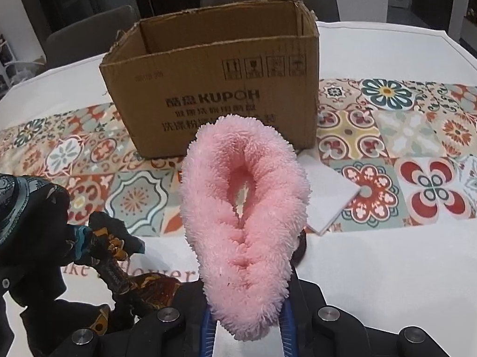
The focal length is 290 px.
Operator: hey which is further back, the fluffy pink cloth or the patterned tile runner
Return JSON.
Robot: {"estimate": "patterned tile runner"}
